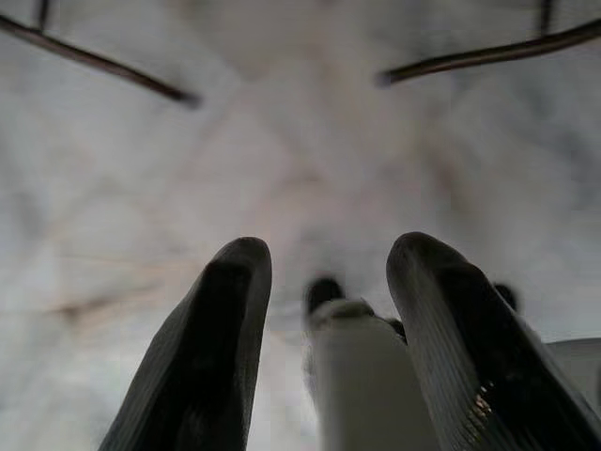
Looking through the camera, point [295, 39] is about 30.3 inches away.
Measured from the camera, the dark table legs located at [104, 66] is 25.3 inches away.
Taking depth into account, the dark table legs located at [104, 66] and point [351, 61] are 17.9 inches apart.
Point [447, 93] sits 29.9 inches from the camera.
